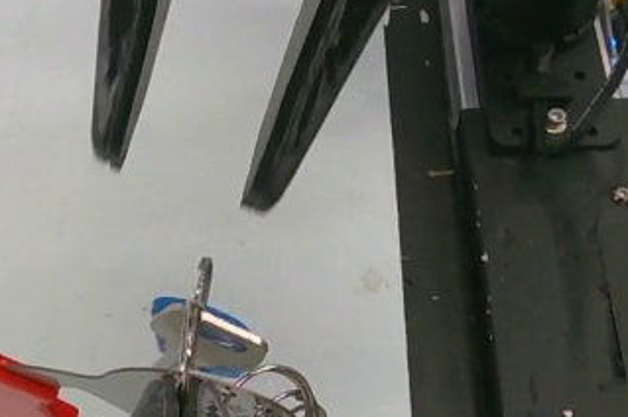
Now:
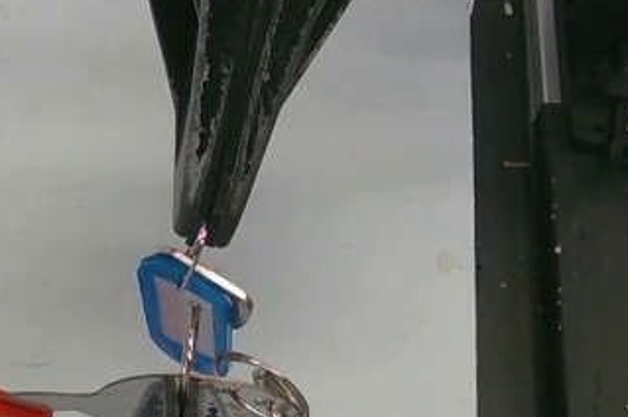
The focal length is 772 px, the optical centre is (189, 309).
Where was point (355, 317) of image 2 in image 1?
[285, 344]
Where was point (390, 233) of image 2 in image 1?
[316, 255]
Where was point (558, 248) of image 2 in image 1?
[484, 257]
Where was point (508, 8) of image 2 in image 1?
[424, 16]
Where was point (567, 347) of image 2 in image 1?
[500, 356]
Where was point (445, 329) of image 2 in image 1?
[377, 348]
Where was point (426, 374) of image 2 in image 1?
[359, 397]
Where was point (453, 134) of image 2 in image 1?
[374, 149]
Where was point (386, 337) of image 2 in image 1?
[318, 362]
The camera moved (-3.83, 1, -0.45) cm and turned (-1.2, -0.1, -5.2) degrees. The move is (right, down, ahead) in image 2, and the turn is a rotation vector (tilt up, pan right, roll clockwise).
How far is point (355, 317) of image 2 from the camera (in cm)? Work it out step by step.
Same point in image 1: (285, 344)
Lens distortion: small
Corrected for the turn = (285, 344) rotated by (1.2, 0.1, 5.2) degrees = (283, 336)
Parallax in x = 283 - 355 = -72 px
Pixels from centre = 283 - 189 = 94 px
Depth = (focal length * move right - pixels from centre * move ahead) / parallax = (772 * (-3.83) - 94 * (-0.45)) / (-72) = (-2956.76 - (-42.3)) / (-72) = -2914.46 / (-72) = 40.5 cm
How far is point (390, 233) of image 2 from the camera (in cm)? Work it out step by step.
Same point in image 1: (316, 255)
Lens distortion: small
Corrected for the turn = (316, 255) rotated by (1.2, 0.1, 5.2) degrees = (323, 251)
Parallax in x = 323 - 390 = -67 px
Pixels from centre = 323 - 189 = 134 px
Depth = (focal length * move right - pixels from centre * move ahead) / parallax = (772 * (-3.83) - 134 * (-0.45)) / (-67) = (-2956.76 - (-60.3)) / (-67) = -2896.46 / (-67) = 43.2 cm
